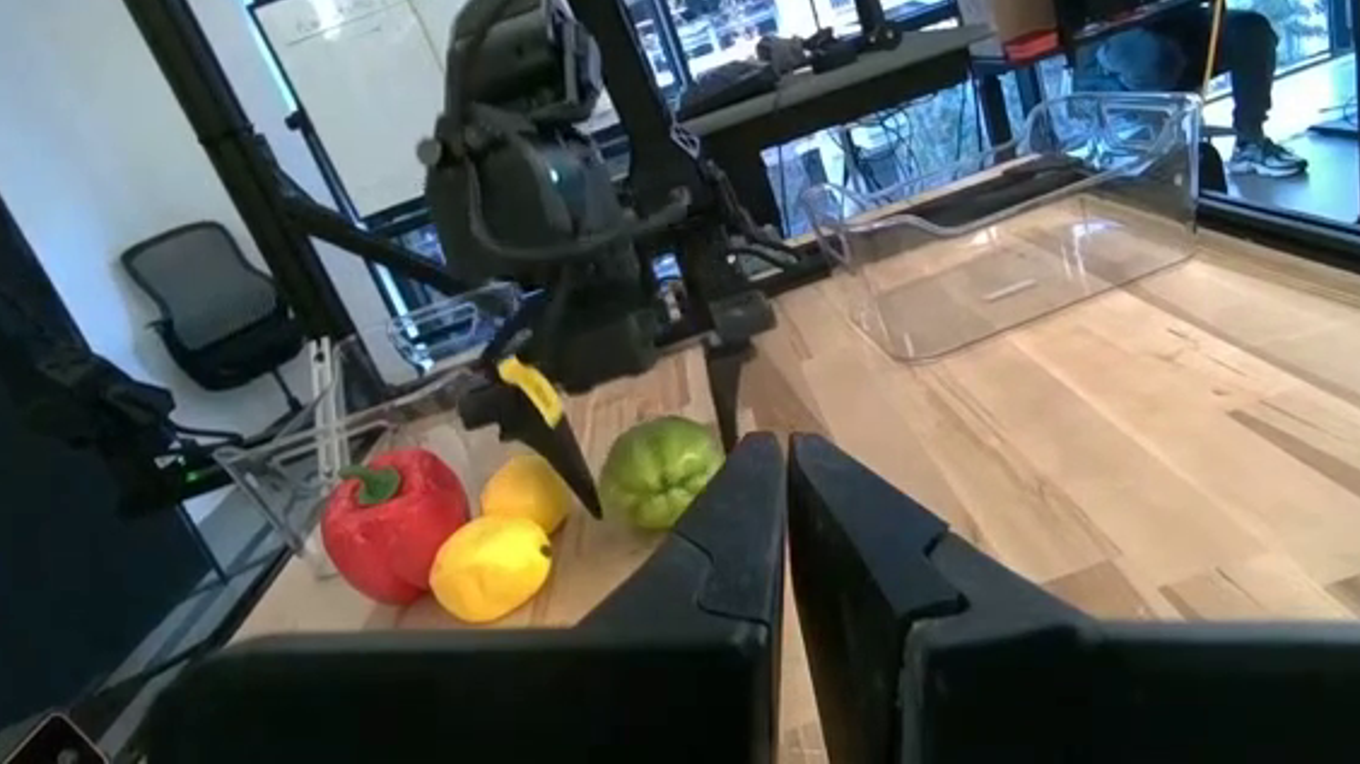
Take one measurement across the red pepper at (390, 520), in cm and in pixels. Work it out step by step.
Actual span ≈ 8.4 cm
Endpoints: (352, 587), (429, 453)
Span in the image = √((429 - 352)² + (587 - 453)²) = 155 px
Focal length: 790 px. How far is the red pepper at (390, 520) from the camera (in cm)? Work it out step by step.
Depth = focal length · actual span / span in the image = 790 · 8.4 / 155 = 42.8 cm
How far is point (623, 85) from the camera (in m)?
0.62
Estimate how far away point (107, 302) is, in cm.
313.7
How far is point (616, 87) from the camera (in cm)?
62.9
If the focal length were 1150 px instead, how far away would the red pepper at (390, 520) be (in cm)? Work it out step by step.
Depth = focal length · actual span / span in the image = 1150 · 8.4 / 155 = 62.3 cm
